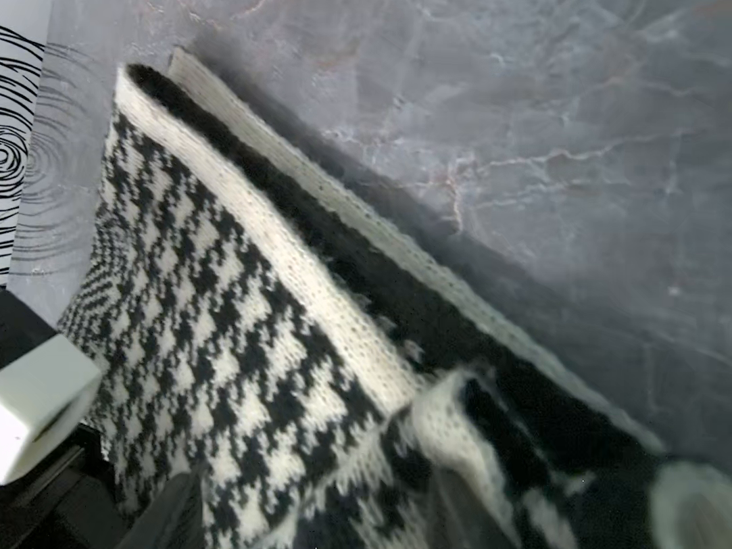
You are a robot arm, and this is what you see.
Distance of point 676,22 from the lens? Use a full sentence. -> Point 676,22 sits 99 mm from the camera.
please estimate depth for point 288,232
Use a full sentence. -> From the lens, point 288,232 is about 145 mm away.
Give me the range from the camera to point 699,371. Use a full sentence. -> From where the picture was taken, point 699,371 is about 99 mm away.
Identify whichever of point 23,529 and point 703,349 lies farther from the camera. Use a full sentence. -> Ranking point 23,529 and point 703,349 by depth, the farther comes out as point 23,529.
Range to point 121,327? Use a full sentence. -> The camera depth at point 121,327 is 222 mm.
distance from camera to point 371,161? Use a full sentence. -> The range from the camera to point 371,161 is 151 mm.
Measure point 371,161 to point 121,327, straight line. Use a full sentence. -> As the crow flies, point 371,161 to point 121,327 is 157 mm.
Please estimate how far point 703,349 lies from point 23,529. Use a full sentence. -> In the real scene, point 703,349 and point 23,529 are separated by 214 mm, point to point.
